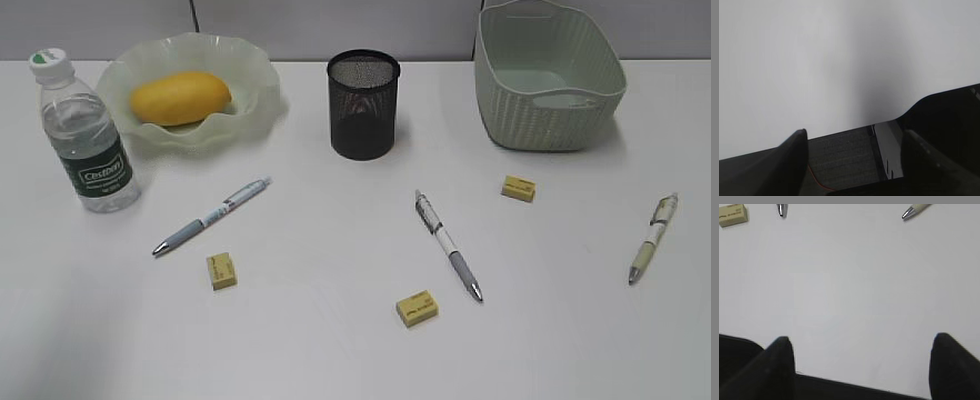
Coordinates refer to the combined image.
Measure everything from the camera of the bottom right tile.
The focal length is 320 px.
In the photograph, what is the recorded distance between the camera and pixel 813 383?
35.6 cm

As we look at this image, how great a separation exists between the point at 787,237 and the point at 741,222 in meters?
0.06

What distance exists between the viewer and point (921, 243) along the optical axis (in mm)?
360

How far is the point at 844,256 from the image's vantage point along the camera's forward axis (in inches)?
14.27

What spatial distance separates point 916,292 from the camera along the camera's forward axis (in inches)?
13.36

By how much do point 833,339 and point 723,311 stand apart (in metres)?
0.12

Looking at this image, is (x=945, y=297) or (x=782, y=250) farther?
(x=782, y=250)

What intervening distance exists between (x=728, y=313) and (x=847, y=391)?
15.0 centimetres

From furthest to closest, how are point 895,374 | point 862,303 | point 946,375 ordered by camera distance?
point 862,303 → point 895,374 → point 946,375

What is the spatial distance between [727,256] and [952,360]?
1.101ft

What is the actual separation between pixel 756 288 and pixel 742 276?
0.02 m

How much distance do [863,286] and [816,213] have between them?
11.2 centimetres

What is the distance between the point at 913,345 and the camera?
32.0 cm

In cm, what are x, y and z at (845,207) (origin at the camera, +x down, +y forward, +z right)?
(-11.4, 38.6, -0.4)

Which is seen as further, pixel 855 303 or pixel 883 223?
pixel 883 223

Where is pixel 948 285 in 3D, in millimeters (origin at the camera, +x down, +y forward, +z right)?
(-17, 338, 106)

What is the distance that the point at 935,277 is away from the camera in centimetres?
34.3

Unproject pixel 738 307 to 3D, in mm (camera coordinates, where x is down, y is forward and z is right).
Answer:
(6, 353, -118)

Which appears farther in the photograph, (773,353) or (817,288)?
(817,288)

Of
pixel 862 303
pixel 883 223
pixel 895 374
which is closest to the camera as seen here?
pixel 895 374

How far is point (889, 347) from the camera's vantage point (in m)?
0.32

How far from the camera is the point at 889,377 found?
12.26 inches

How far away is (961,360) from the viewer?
96mm
